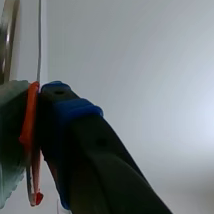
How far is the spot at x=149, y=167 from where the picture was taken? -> Somewhere near 2.433 m.
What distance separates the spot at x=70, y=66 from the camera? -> The depth is 1.533 m.
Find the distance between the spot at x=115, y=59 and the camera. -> It's roughly 1.504 m from the lens.
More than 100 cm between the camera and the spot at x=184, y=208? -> yes
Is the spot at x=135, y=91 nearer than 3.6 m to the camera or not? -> yes
